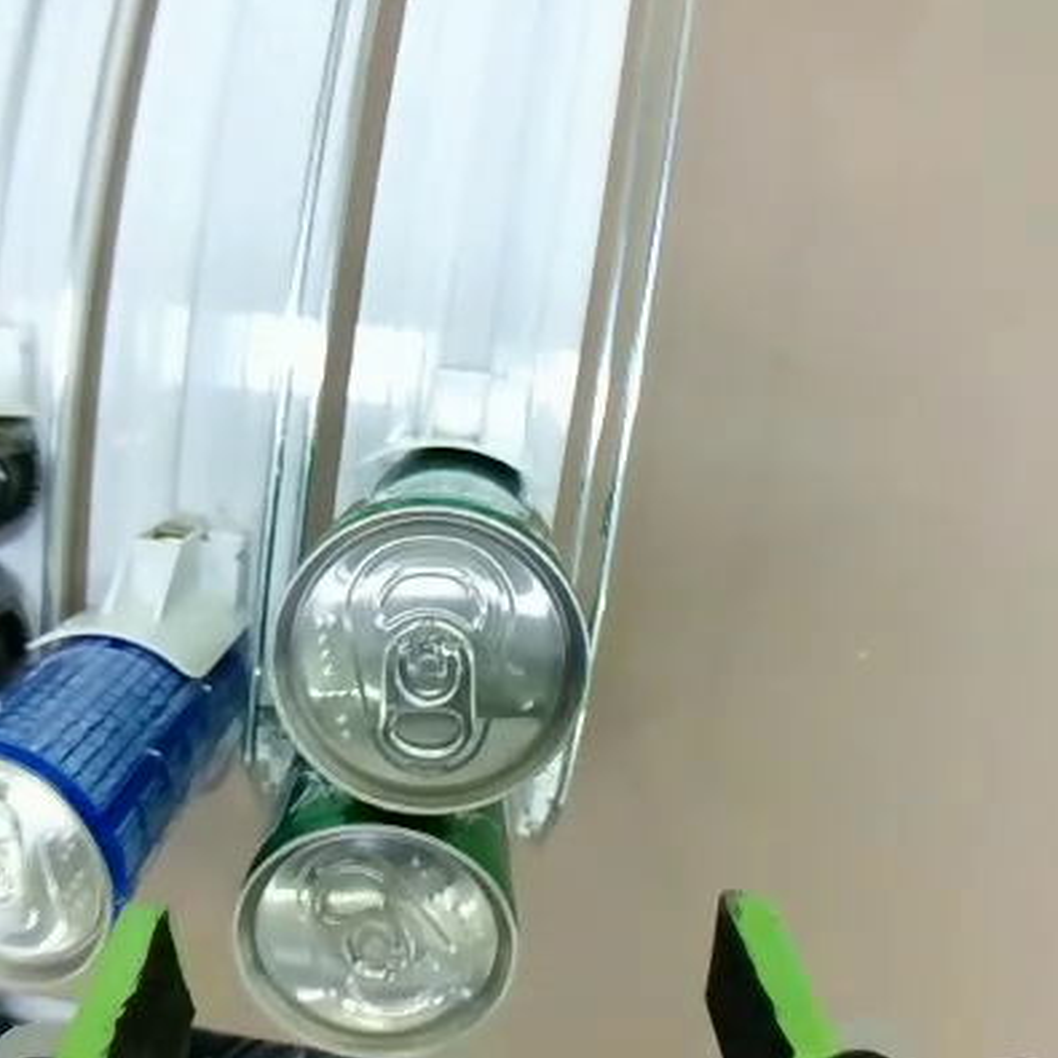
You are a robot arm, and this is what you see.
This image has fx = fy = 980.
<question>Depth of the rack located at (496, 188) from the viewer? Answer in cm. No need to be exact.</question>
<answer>It's 26 centimeters away.</answer>
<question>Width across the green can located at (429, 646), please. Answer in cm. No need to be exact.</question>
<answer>Somewhere near 5 centimeters.</answer>
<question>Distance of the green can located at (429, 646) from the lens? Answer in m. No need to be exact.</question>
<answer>Roughly 0.15 meters.</answer>
